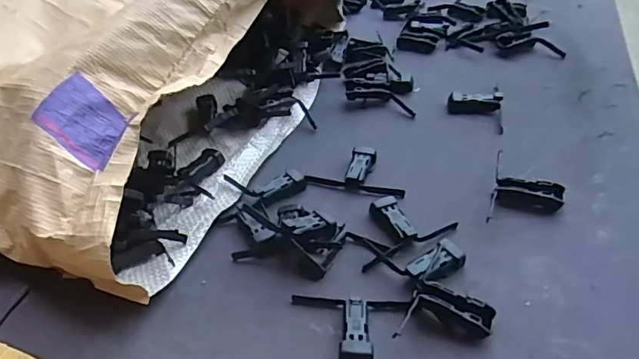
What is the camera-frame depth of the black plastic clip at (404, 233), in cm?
38.2
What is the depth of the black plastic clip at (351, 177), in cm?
44.1
